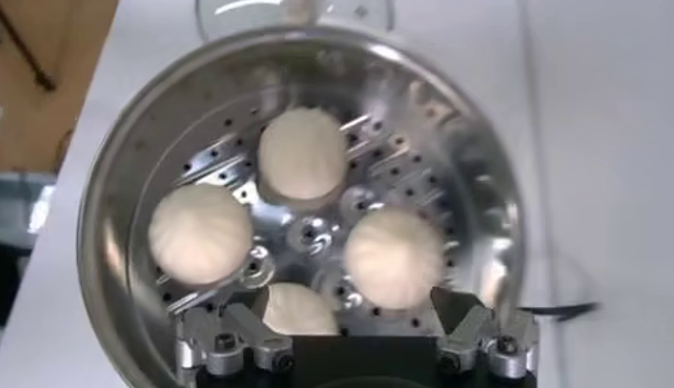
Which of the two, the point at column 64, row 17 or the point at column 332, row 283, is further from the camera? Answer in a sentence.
Seen from the camera, of the point at column 64, row 17 and the point at column 332, row 283 the further one is the point at column 64, row 17.
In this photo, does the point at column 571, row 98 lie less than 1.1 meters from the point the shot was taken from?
Yes
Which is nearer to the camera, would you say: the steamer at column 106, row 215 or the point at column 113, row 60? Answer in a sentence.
Comparing the steamer at column 106, row 215 and the point at column 113, row 60, the smaller distance from the camera belongs to the steamer at column 106, row 215.
